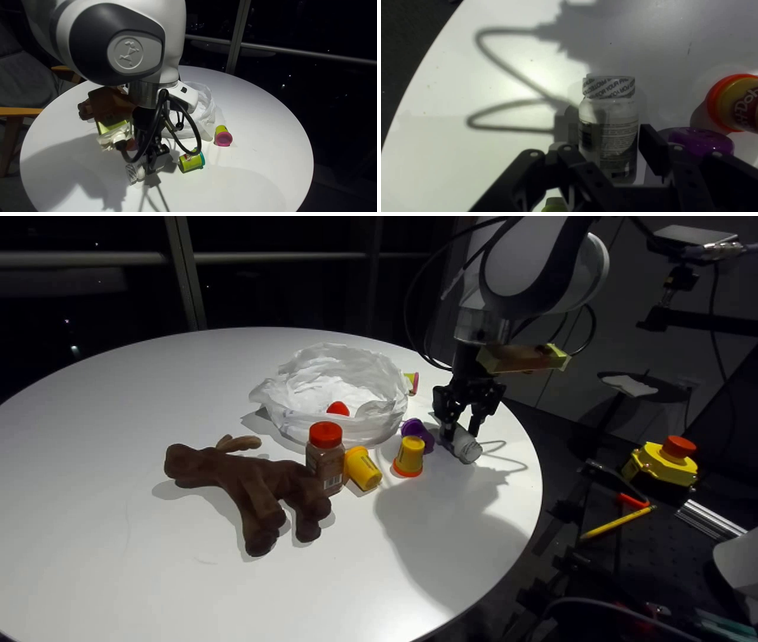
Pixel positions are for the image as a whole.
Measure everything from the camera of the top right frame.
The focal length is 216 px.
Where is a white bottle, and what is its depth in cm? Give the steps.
Position in the image: (607, 129)
Opposite edges: (578, 128), (638, 130)
Size in the image = √((638 − 578)² + (130 − 128)²) = 60 px
Physical size ≈ 4.3 cm
Depth = focal length × physical size ÷ size in the image = 216 × 4.3 ÷ 60 = 15.5 cm
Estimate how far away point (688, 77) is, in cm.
19.1
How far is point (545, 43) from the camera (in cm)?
18.6
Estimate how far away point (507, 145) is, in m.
0.205
